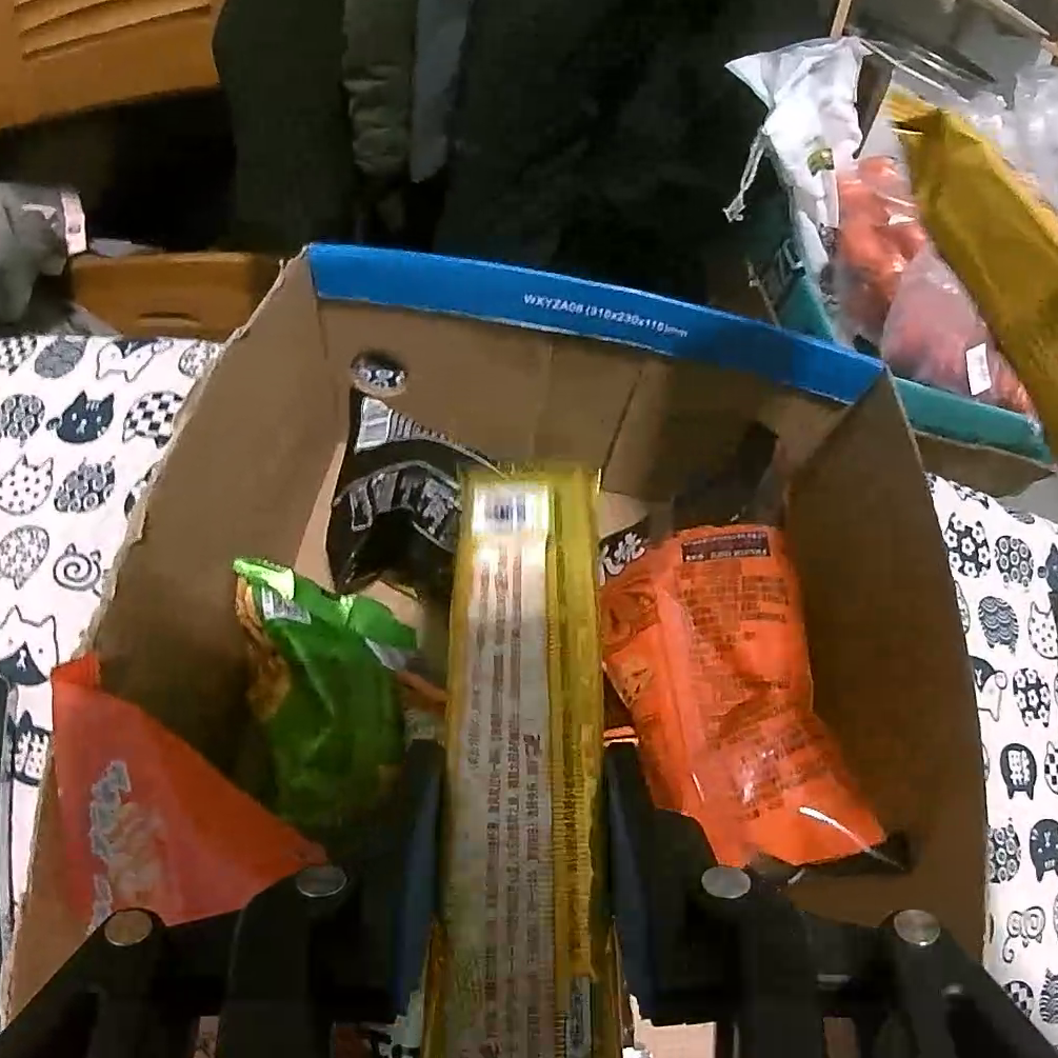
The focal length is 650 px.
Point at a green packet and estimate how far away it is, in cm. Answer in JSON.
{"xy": [324, 654], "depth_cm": 19.1}
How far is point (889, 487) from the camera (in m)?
0.202
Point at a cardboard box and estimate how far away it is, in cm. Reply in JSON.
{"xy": [495, 350], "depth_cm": 23.5}
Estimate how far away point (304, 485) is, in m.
0.256
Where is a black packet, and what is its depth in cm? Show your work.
Location: (395, 516)
Edges: (393, 585), (421, 425)
Apparent span = √((421 - 393)² + (585 - 425)²) = 162 px
True span ≈ 6.1 cm
Distance from the camera = focal length · true span / apparent span = 650 · 6.1 / 162 = 24.5 cm
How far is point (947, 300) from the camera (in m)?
0.361
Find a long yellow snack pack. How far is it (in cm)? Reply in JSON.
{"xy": [1021, 245], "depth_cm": 8.4}
